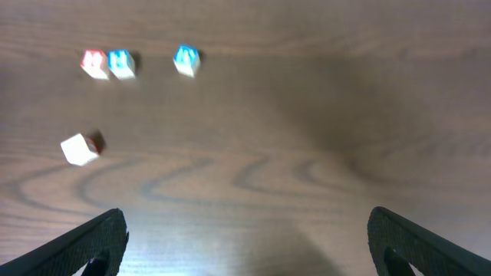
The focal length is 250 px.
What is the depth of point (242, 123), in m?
0.394
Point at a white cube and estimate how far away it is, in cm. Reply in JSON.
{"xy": [79, 148], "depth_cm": 35.1}
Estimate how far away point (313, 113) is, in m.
0.401
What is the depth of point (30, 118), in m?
0.392
